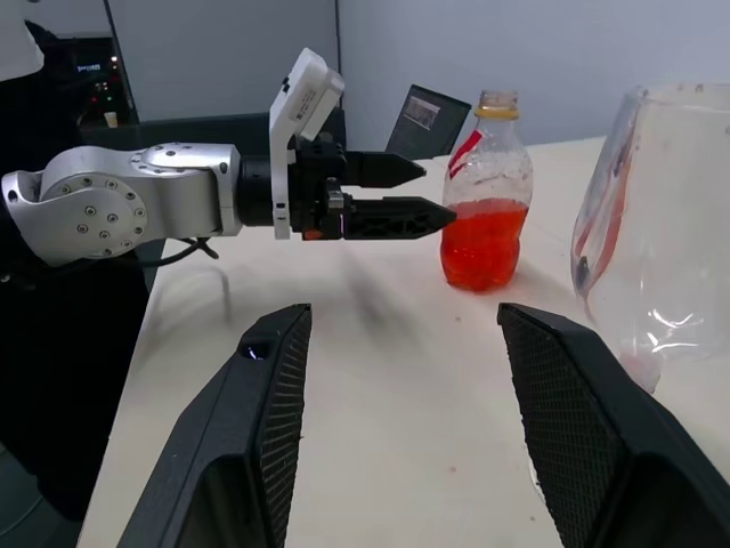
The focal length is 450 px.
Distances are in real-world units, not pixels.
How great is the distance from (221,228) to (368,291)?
0.14 meters

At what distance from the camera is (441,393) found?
0.28 metres

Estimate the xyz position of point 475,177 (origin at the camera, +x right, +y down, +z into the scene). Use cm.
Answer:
(8.4, -7.1, 32.6)

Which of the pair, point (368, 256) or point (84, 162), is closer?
point (84, 162)

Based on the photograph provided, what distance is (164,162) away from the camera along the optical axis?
28.7 centimetres

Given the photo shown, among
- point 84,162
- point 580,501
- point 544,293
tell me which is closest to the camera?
point 580,501

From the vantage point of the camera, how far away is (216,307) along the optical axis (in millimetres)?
374

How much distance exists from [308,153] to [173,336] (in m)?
0.17

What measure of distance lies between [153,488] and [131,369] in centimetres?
28.8

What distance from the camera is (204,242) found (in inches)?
15.24

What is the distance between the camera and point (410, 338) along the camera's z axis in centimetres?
32.8

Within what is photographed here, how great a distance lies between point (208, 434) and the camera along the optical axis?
0.205ft

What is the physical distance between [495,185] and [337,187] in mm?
119

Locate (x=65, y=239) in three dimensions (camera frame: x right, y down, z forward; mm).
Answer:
(-183, -23, 277)

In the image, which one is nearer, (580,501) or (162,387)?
(580,501)

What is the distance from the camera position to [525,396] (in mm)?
89

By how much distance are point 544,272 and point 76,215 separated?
367 millimetres

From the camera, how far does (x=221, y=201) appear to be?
0.973 ft

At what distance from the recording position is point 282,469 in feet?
0.23

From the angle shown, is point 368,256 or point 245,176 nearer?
point 245,176

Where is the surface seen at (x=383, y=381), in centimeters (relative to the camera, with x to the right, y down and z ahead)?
(1.6, 6.9, 29.0)

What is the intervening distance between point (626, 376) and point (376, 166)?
0.970 ft

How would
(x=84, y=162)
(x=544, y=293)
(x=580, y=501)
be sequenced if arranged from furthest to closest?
(x=544, y=293) → (x=84, y=162) → (x=580, y=501)
